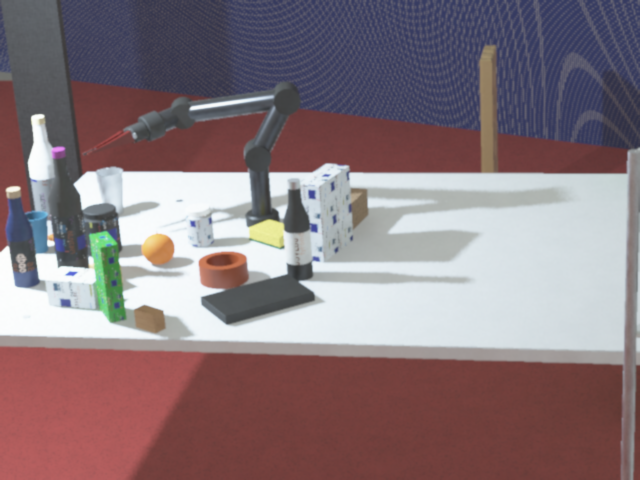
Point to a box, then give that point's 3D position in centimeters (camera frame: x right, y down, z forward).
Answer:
(108, 277), at (-44.8, 7.9, 291.0)

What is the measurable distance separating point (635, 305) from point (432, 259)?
3.193 ft

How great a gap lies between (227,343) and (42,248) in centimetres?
74.0

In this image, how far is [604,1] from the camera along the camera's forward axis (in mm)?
6030

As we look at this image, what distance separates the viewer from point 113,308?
293.7 centimetres

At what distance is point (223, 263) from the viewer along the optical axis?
3163 millimetres

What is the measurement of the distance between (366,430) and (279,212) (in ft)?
2.692

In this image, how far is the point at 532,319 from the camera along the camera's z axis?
9.303 ft

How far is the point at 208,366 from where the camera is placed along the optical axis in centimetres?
438.4

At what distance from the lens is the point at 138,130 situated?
11.118 ft

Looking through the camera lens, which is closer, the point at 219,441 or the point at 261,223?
the point at 261,223

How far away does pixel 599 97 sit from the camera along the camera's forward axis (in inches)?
243.95

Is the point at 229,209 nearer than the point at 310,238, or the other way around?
the point at 310,238

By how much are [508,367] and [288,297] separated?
146.7cm

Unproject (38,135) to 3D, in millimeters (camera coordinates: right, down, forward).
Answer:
(-697, -259, 3405)

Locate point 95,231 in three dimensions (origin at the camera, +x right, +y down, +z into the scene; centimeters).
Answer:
(-53.5, -2.0, 327.6)

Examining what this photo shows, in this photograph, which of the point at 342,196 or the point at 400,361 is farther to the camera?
the point at 400,361

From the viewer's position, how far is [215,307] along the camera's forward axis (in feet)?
9.638
